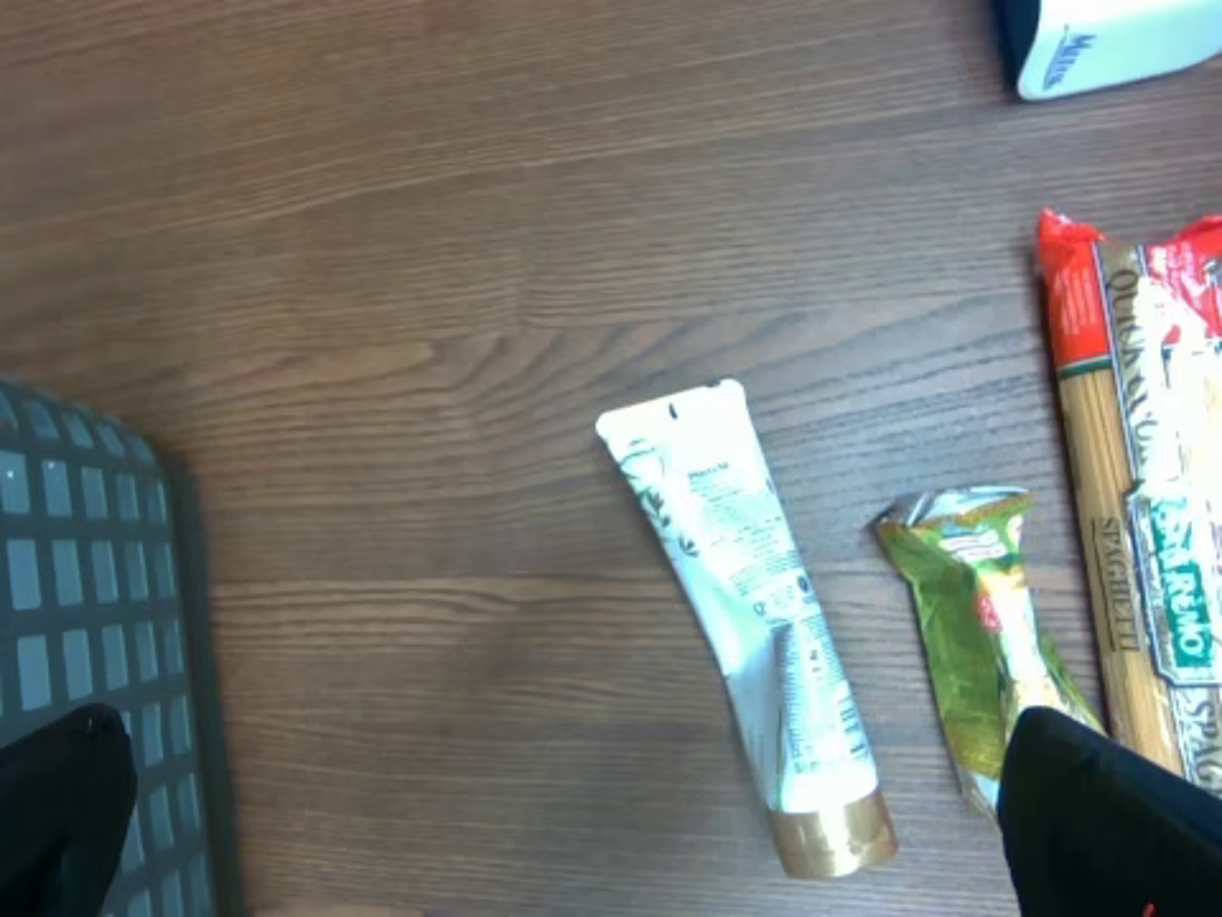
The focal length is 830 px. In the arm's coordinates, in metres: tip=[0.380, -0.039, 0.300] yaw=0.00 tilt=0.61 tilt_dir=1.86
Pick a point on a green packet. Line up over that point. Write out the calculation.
Green packet: pixel (948, 531)
Spot straight below the gripper: (675, 613)
Offset right in the image: about 0.109 m
Offset up in the image: about 0.037 m
Image right, in the arm's axes = (cos(yaw), sin(yaw)) = (cos(0.00), sin(0.00)) = (1.000, 0.000)
Image up, in the arm's axes = (-sin(yaw), cos(yaw)) = (0.000, 1.000)
Move = offset right * image right + offset up * image up = 0.109 * (1.000, 0.000) + 0.037 * (0.000, 1.000) = (0.109, 0.037) m
New position = tip + move = (0.380, -0.039) + (0.109, 0.037) = (0.489, -0.002) m
Distance to move = sqrt(0.109^2 + 0.037^2) = 0.115 m
Lined up to begin with (within 0.02 m)? 0.115 >= 0.02, so no
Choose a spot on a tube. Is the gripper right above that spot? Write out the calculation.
Tube: pixel (683, 441)
Spot straight below the gripper: (675, 613)
Offset right in the image: about 0.006 m
Offset up in the image: about 0.078 m
Image right, in the arm's axes = (cos(yaw), sin(yaw)) = (cos(0.00), sin(0.00)) = (1.000, 0.000)
Image up, in the arm's axes = (-sin(yaw), cos(yaw)) = (0.000, 1.000)
Move = offset right * image right + offset up * image up = 0.006 * (1.000, 0.000) + 0.078 * (0.000, 1.000) = (0.006, 0.078) m
New position = tip + move = (0.380, -0.039) + (0.006, 0.078) = (0.386, 0.039) m
Distance to move = sqrt(0.006^2 + 0.078^2) = 0.078 m
Lined up (within 0.02 m)? 0.078 >= 0.02, so no
